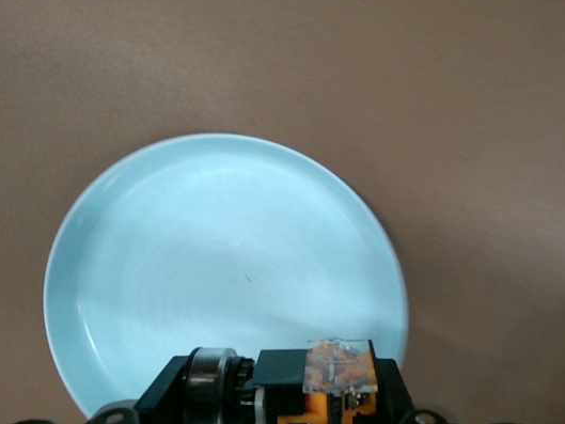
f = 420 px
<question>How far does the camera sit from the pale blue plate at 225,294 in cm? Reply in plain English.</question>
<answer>Estimated at 22.6 cm.</answer>
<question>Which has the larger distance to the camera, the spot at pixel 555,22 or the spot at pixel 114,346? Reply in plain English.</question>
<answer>That's the spot at pixel 114,346.</answer>
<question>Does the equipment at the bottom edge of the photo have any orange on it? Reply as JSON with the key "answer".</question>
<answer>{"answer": "yes"}</answer>
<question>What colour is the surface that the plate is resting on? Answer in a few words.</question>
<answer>Brown</answer>
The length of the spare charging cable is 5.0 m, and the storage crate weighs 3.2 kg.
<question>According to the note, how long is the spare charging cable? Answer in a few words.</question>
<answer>5.0 m</answer>
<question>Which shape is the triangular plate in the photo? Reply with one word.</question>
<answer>Round</answer>
